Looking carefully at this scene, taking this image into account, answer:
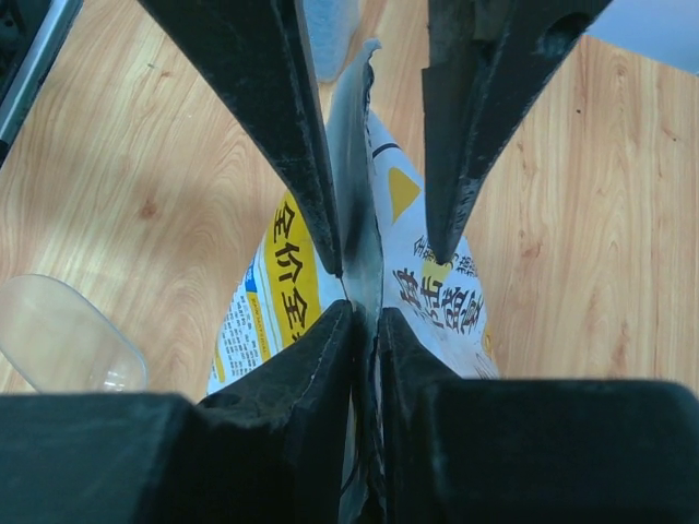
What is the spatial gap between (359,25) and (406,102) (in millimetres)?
97

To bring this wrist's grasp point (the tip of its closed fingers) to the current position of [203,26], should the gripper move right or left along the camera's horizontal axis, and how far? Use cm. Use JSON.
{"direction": "left", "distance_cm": 2.7}

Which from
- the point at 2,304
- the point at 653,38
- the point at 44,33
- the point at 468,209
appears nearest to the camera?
the point at 468,209

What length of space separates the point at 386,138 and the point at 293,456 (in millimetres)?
134

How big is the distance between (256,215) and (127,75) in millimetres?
172

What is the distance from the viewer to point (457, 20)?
3.31 inches

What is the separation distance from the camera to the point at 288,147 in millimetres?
94

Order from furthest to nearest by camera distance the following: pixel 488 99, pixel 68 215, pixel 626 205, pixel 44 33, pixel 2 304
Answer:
pixel 626 205 → pixel 44 33 → pixel 68 215 → pixel 2 304 → pixel 488 99

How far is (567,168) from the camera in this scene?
481 millimetres

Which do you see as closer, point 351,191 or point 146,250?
point 351,191

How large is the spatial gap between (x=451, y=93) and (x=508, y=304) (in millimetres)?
370

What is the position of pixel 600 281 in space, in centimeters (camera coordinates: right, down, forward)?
(25.4, 1.9, 45.5)

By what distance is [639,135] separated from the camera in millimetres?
509

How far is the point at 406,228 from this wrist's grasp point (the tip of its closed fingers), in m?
0.046

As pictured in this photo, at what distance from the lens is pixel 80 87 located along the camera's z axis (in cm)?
41.9

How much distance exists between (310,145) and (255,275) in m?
0.118

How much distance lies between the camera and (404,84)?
0.475 meters

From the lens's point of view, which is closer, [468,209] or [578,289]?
[468,209]

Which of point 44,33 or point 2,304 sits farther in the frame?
point 44,33

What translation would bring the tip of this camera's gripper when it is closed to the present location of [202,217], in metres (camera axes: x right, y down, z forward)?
(-0.129, -0.055, 0.259)

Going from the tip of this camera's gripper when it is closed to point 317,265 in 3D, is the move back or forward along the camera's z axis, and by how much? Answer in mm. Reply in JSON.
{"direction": "forward", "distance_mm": 23}

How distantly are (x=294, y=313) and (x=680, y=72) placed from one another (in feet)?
2.025

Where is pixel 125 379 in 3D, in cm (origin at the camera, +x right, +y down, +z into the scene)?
(-16.9, 8.9, 36.8)

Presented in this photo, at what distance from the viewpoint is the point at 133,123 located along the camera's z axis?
0.419 metres

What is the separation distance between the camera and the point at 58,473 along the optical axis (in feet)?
0.107

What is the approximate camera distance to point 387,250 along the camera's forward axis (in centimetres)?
17.0

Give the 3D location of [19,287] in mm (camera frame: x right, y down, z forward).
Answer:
(-248, 19, 371)
